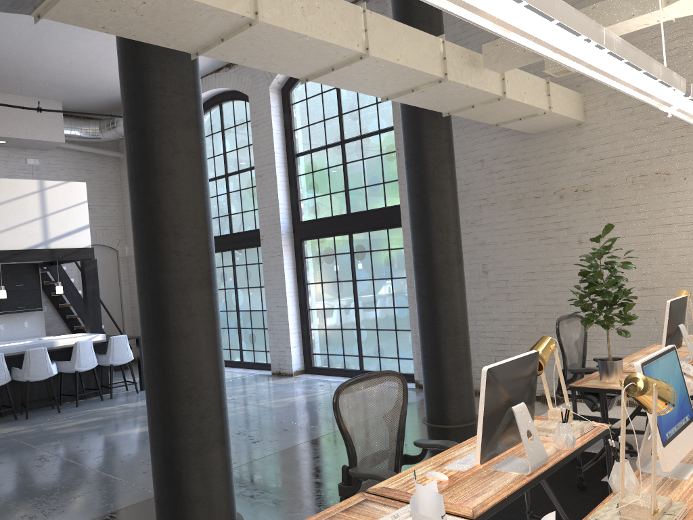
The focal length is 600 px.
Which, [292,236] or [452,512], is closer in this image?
[452,512]

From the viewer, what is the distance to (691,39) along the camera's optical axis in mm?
5632

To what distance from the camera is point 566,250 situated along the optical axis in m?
6.56

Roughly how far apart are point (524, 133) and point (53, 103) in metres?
9.28

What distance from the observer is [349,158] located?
358 inches

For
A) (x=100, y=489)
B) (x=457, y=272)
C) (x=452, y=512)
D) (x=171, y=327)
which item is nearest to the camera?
(x=452, y=512)

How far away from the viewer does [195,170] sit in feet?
12.9

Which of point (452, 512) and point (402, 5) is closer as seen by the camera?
point (452, 512)

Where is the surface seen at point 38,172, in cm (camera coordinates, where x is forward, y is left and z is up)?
(1218, 626, 195)

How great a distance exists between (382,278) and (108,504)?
5.05 meters

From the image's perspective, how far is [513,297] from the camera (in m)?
7.03

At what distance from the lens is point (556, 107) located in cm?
583

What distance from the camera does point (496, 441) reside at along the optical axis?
255 centimetres

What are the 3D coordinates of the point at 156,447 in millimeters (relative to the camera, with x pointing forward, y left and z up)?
(3866, 1223, -1150)

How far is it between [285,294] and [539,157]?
15.4 feet

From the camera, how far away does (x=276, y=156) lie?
9.80 m

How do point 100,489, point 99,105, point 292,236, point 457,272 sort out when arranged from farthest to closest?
point 99,105 > point 292,236 > point 457,272 > point 100,489

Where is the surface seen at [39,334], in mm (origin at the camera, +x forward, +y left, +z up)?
(11639, 5953, -1257)

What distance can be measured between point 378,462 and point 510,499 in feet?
3.38

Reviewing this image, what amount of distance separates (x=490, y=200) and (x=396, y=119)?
5.95 ft

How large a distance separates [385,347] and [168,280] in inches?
213

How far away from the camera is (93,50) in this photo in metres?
9.41

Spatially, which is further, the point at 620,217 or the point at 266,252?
the point at 266,252
